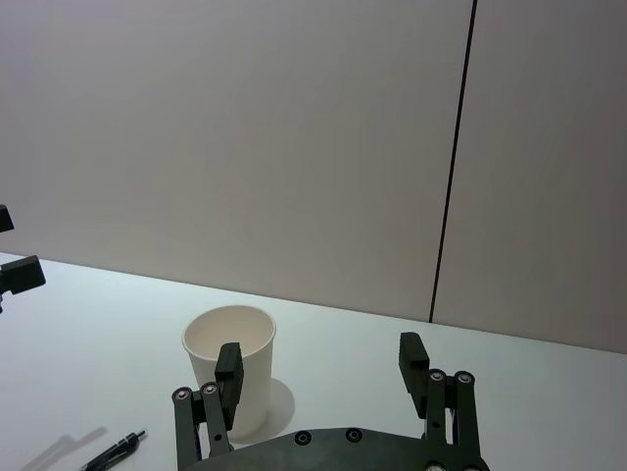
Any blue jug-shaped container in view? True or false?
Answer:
False.
Which is the more faraway one, the surface at [415, 53] or the surface at [79, 161]?
Answer:
surface at [79, 161]
How far is the surface at [538, 21] from where the picture was taken? I need it in meters. A rough figure will do. Just the number.
Answer:
0.39
Locate the cup with one point. Don't guess: give "none" if it isn't shown.
Answer:
[255, 377]
Do you have the black pen in sight? True or false?
Answer:
True.
